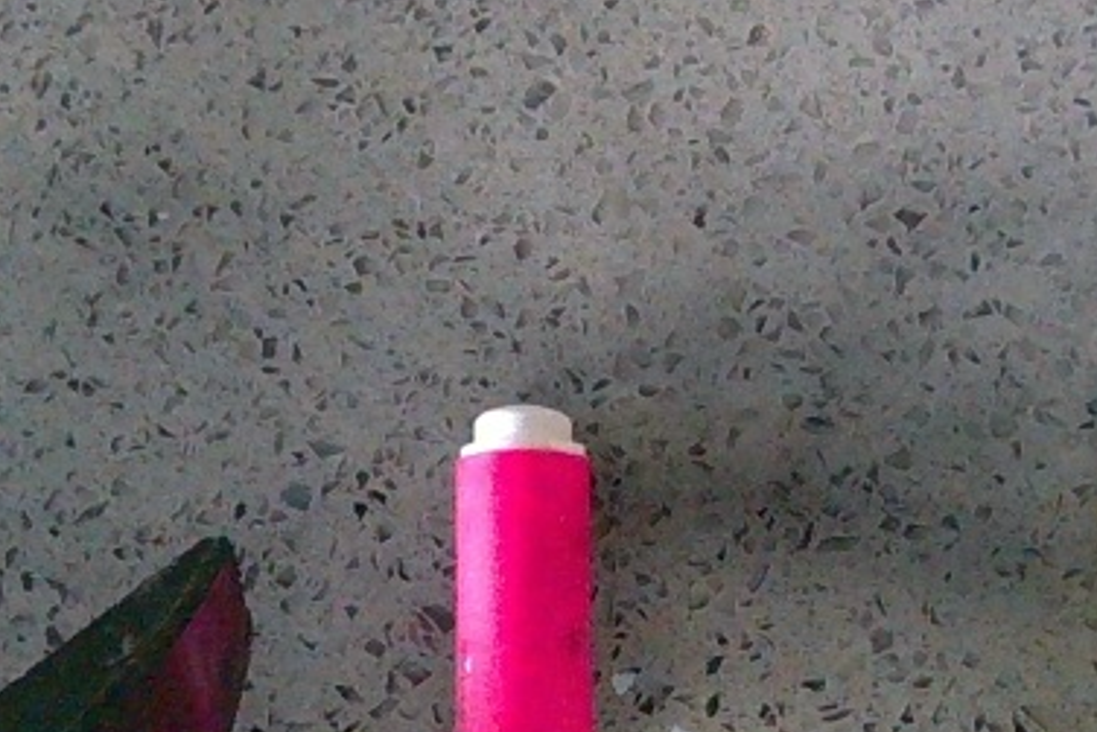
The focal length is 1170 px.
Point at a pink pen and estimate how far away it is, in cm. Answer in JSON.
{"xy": [523, 476], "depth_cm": 13.0}
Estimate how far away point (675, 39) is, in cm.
15.5
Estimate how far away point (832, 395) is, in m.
0.141
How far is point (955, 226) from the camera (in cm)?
14.4
